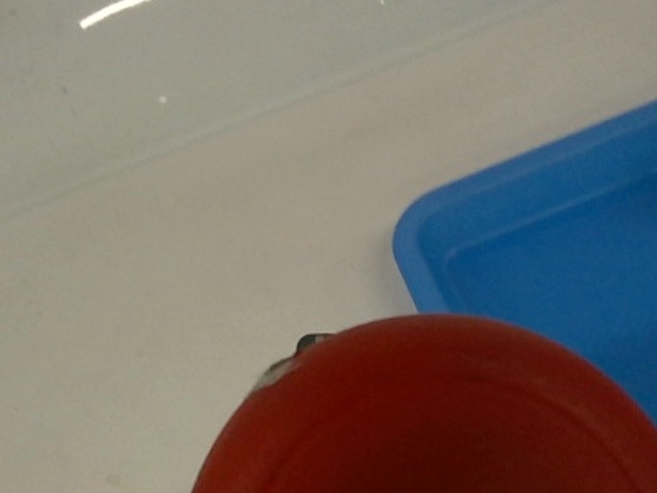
- From this vantage point, how far off is the point at column 388, row 281?
- 368 millimeters
- What distance is the point at column 638, row 78 from the camera at?
- 414 millimeters
- Give me the depth of the point at column 47, row 399.
- 387 millimeters
- I wonder if the point at column 263, row 177 is further away from the camera than the point at column 116, row 419. Answer yes or no.
- yes
- How far back from the lens is the point at column 588, row 401?
- 71 millimeters
- how far is it the point at column 116, row 419 to the point at column 195, row 305
- 78 millimeters
- What is the direct line distance between the point at column 588, row 401 and the point at column 47, row 399?
- 378 millimeters
- distance camera the point at column 195, row 305
- 398 millimeters
